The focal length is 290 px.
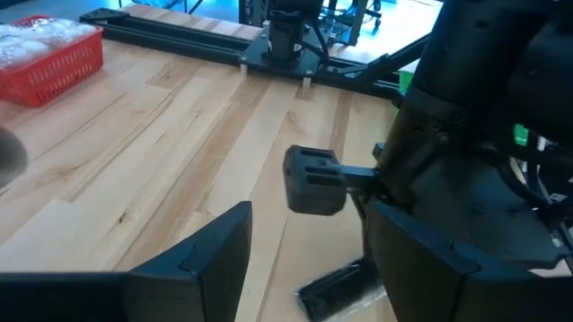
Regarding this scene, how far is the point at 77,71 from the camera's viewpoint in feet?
1.35

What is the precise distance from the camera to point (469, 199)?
15.5cm

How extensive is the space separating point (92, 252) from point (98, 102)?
0.24 m

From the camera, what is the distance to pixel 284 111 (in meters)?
0.42

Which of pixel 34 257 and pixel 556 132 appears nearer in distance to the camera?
pixel 556 132

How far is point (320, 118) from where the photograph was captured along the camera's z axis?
0.42 meters

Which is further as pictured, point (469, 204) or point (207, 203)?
point (207, 203)

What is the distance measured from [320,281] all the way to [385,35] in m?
3.22

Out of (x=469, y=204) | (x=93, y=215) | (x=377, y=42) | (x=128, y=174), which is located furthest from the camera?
(x=377, y=42)

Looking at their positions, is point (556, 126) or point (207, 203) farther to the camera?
point (207, 203)

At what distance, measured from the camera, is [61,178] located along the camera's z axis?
0.973 feet

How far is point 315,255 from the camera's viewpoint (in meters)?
0.26

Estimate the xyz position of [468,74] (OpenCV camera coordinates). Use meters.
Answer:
(0.093, -0.044, 0.147)

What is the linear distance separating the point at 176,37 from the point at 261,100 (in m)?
0.25

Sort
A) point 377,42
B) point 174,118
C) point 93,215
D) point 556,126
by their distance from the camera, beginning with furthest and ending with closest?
1. point 377,42
2. point 174,118
3. point 93,215
4. point 556,126

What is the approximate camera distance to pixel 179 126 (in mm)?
376

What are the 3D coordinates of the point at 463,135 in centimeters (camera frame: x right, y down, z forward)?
(10.1, -1.4, 16.5)

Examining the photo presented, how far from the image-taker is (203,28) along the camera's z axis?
0.60 m

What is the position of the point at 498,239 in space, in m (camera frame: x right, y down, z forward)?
(0.106, 0.039, 0.142)

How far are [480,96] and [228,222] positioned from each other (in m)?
0.14

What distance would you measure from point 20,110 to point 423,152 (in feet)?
1.52

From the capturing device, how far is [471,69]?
0.476 feet

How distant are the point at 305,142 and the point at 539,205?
0.25 metres
